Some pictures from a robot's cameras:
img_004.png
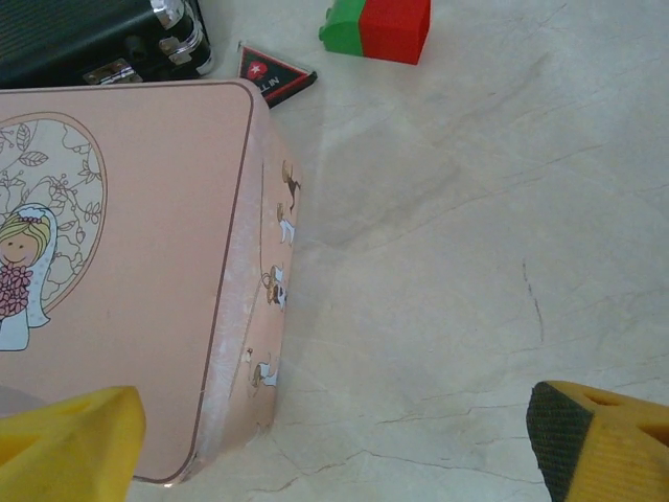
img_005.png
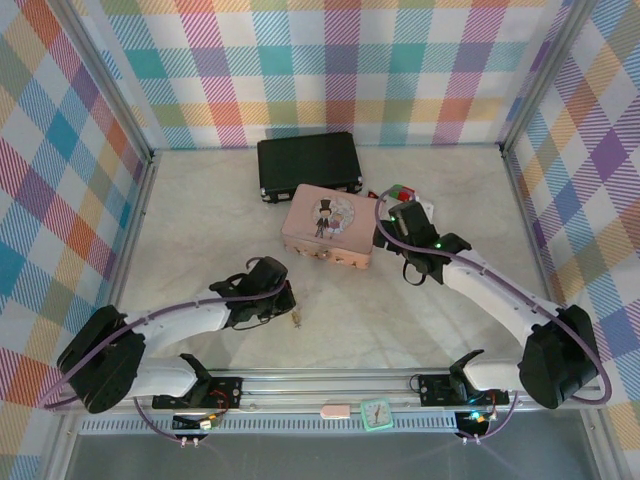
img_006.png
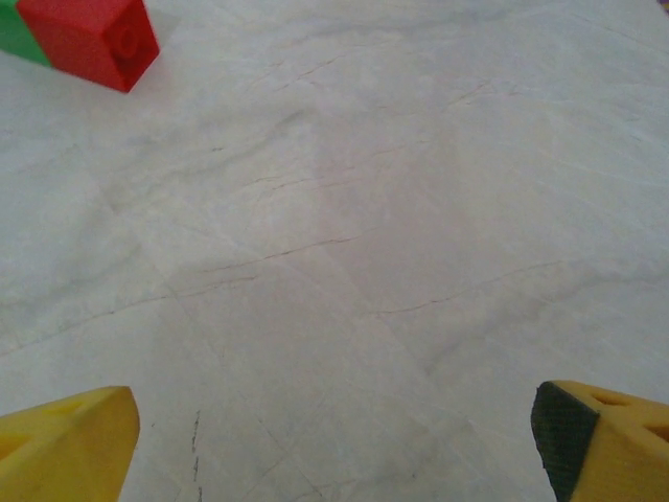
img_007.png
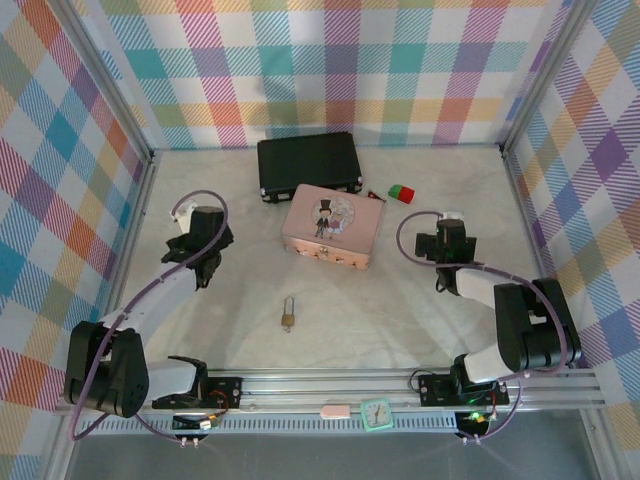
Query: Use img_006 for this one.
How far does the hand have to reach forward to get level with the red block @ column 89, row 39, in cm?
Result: About 12.1 cm
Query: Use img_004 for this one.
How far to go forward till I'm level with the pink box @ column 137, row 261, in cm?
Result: About 9.1 cm
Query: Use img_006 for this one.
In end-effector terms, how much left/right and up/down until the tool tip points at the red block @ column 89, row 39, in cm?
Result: Left by 10.1 cm, up by 7.7 cm
